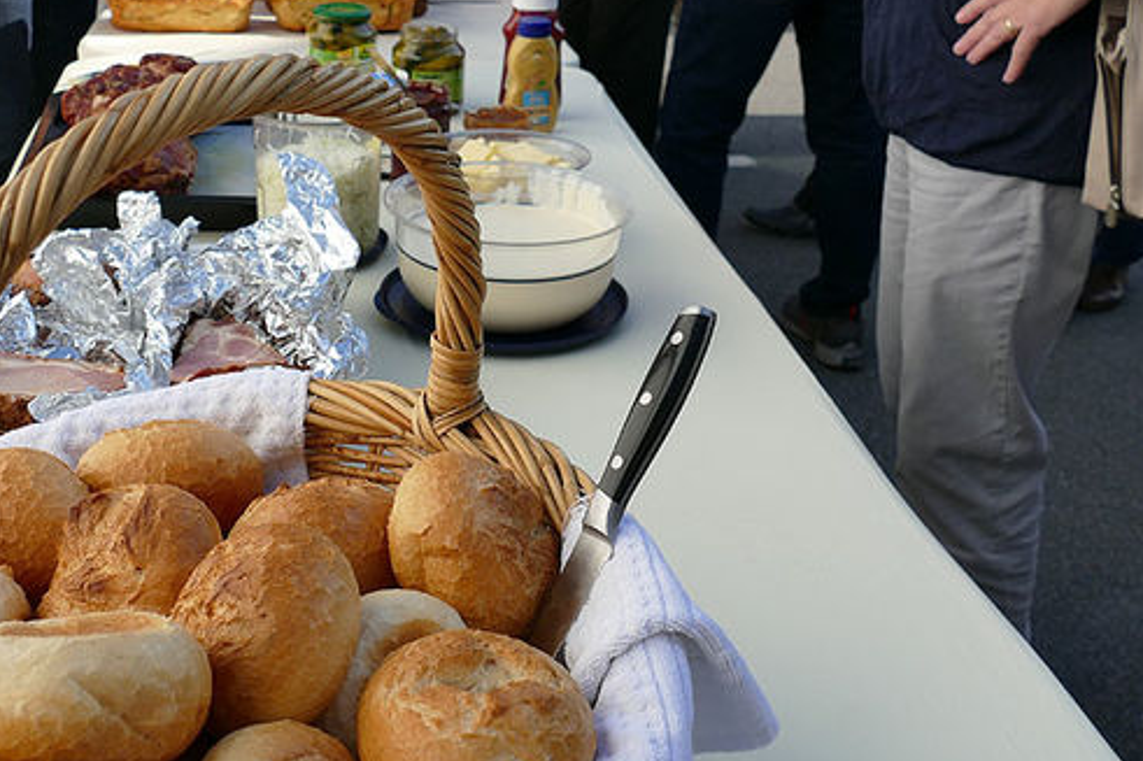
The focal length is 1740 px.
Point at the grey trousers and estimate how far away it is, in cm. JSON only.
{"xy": [976, 352], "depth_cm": 191.6}
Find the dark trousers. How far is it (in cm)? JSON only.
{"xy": [741, 29], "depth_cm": 294.0}
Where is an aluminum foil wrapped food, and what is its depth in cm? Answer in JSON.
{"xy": [161, 308], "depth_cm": 149.6}
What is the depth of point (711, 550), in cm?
131.7
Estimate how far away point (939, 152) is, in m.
1.869
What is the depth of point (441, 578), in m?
1.055
